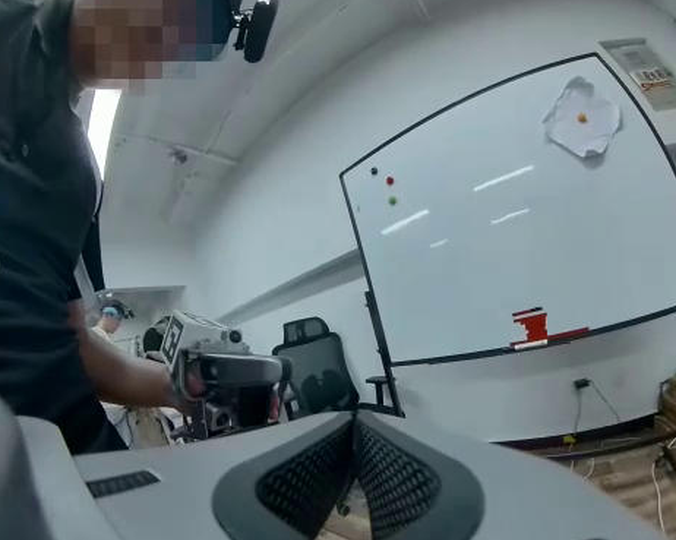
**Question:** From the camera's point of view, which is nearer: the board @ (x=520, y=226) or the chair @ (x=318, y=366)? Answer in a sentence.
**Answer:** Between the board @ (x=520, y=226) and the chair @ (x=318, y=366), the one that comes first in depth is the board.

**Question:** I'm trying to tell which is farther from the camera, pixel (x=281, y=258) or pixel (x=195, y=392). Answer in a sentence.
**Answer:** Of the two, pixel (x=281, y=258) and pixel (x=195, y=392), the farther is pixel (x=281, y=258).

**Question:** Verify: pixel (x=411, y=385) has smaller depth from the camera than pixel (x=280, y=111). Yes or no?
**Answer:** yes

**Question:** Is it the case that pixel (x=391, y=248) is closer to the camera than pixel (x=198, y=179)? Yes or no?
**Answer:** yes

